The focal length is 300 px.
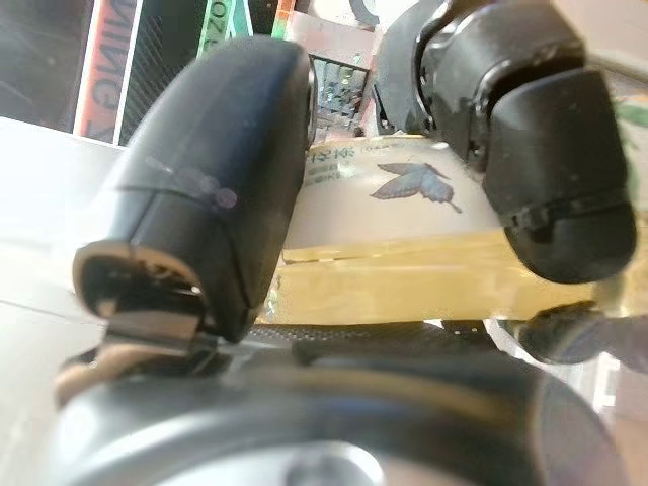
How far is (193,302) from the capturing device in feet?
0.18

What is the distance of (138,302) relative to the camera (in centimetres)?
5.4

